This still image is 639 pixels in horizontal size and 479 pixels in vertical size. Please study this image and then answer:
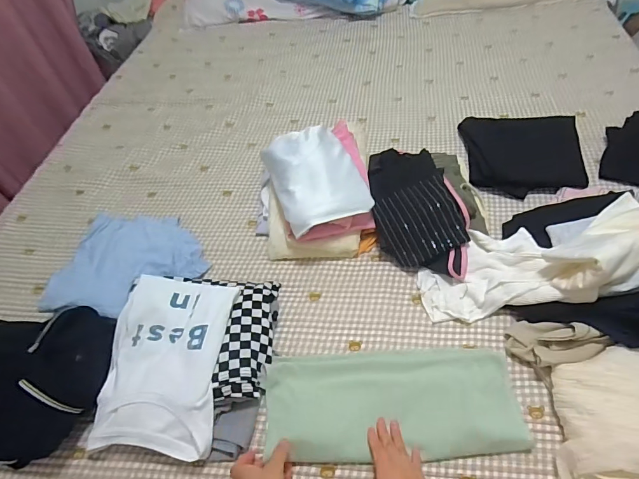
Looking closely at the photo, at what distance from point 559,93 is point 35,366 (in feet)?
4.655

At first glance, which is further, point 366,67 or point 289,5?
point 289,5

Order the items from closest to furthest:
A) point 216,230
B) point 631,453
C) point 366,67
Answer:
point 631,453 → point 216,230 → point 366,67

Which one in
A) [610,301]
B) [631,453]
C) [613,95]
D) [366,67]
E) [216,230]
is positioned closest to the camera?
[631,453]

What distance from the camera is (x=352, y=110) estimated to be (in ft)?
3.901

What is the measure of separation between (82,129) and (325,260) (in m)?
0.948

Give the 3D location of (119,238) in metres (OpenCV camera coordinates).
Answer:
(-0.427, -0.001, 0.864)

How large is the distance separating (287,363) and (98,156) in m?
0.896

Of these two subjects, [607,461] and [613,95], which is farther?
[613,95]

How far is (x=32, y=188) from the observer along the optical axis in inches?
44.68

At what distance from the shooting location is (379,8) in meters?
1.548

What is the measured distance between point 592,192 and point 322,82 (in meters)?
0.864

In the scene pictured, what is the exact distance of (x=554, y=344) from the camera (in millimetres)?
603

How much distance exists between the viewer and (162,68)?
149.2 cm

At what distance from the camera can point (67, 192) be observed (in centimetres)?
108.8

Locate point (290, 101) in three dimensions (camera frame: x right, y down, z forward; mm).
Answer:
(-91, -443, 1264)

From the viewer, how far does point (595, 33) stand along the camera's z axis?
1.273 meters

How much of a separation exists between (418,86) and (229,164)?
637 mm

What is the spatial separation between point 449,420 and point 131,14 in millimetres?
2225

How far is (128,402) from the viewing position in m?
0.625

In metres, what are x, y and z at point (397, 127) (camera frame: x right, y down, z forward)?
(0.225, -0.322, 1.113)

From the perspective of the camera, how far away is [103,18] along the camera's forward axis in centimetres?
199.4

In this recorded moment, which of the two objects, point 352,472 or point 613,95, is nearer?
point 352,472
